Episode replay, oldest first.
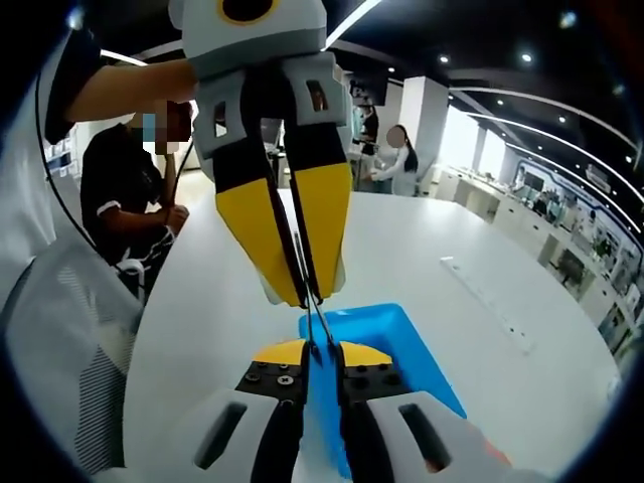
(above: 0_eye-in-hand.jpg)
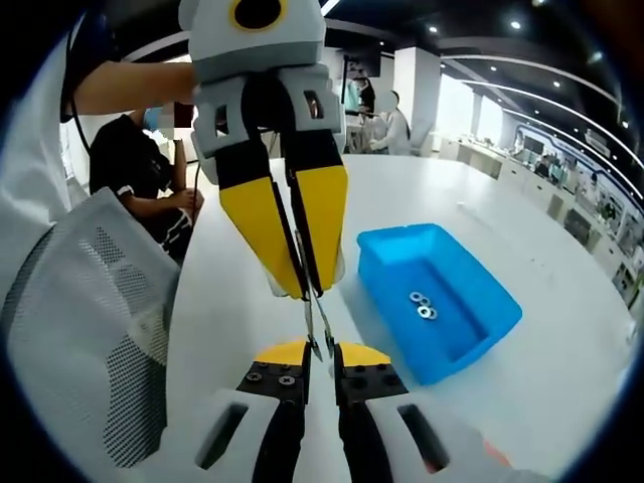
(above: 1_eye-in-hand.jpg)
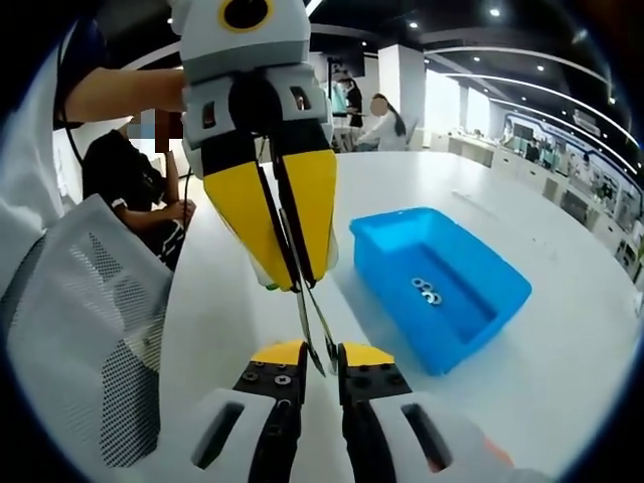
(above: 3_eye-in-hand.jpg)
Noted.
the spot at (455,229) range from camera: 210 millimeters
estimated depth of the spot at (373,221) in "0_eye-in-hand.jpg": 565 millimeters
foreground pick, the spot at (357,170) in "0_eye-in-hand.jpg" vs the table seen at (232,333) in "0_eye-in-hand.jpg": The table seen at (232,333) in "0_eye-in-hand.jpg"
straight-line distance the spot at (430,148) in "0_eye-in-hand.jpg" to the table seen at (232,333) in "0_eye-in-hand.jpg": 4558 millimeters
